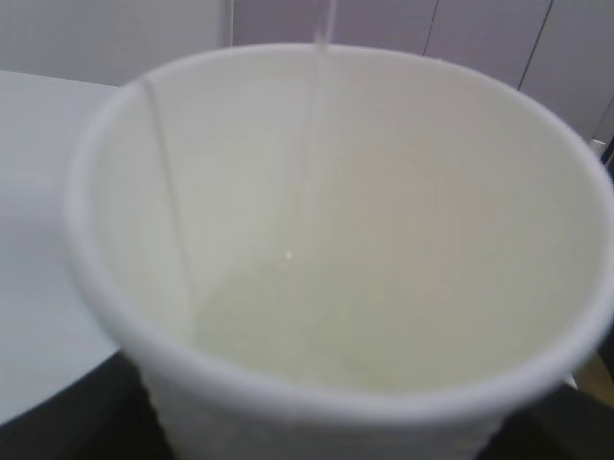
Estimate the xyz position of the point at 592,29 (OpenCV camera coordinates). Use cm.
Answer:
(78.1, -50.8, 130.3)

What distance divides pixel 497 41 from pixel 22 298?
1476mm

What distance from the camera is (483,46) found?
1.442 meters

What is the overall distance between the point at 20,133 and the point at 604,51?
145.5cm

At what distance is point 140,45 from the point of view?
0.750m

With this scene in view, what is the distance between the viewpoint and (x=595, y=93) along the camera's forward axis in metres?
1.381

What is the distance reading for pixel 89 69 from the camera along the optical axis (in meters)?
0.732

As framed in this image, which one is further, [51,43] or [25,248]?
[51,43]

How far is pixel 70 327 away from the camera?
0.820 feet

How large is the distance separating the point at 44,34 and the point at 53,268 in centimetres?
53.3

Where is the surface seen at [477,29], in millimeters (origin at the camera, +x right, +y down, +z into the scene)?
(506, -551, 1415)

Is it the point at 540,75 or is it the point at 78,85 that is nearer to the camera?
the point at 78,85

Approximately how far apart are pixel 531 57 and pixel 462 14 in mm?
241

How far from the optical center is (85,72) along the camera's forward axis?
2.399 ft

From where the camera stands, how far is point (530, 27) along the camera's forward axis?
1.369 metres

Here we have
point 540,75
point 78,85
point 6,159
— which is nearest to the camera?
point 6,159

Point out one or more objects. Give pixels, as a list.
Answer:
- cup [335,287]

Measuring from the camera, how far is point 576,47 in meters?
1.343
